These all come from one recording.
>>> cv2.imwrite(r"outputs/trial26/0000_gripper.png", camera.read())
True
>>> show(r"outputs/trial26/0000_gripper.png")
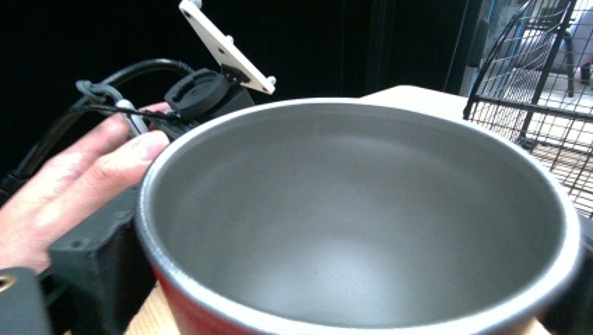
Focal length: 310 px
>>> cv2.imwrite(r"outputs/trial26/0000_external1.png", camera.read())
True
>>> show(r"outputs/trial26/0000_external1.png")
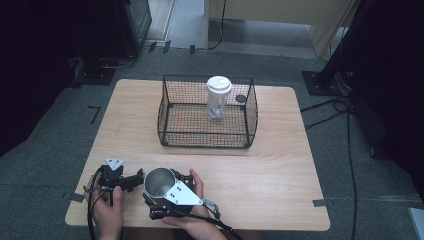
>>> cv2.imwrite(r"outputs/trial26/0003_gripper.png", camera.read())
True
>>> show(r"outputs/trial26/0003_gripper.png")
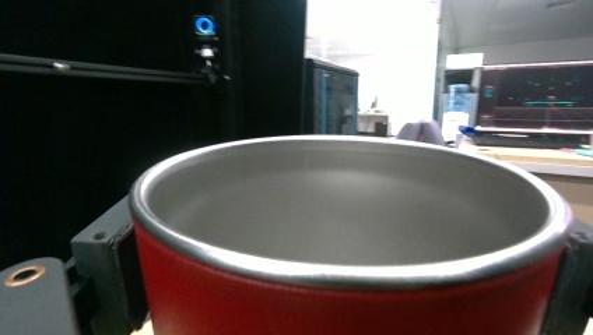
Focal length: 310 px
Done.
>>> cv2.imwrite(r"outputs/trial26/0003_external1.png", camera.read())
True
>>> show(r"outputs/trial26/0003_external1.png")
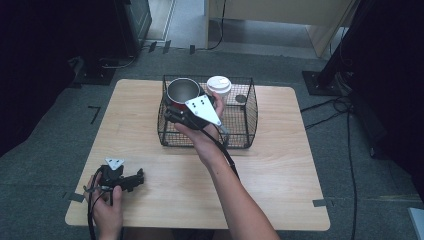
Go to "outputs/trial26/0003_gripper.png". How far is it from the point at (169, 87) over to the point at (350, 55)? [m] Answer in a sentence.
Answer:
The distance is about 3.749 m.
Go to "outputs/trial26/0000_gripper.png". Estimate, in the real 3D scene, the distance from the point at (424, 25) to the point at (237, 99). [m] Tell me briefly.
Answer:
Roughly 1.364 m in a straight line.
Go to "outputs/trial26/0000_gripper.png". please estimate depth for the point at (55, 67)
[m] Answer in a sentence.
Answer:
The point at (55, 67) sits about 0.757 m away.
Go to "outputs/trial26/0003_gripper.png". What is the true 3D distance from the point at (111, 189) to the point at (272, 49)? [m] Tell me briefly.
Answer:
0.821 m or so.
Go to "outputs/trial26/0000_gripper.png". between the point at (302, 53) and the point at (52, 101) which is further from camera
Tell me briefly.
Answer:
Looks like the point at (302, 53).
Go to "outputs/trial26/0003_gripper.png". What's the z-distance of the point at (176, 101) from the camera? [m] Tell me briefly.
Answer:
Approximately 1.216 m.
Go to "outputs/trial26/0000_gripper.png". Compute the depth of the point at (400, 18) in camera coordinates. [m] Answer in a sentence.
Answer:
It's about 1.340 m away.
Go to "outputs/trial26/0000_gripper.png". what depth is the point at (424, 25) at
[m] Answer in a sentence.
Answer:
The point at (424, 25) sits about 1.281 m away.
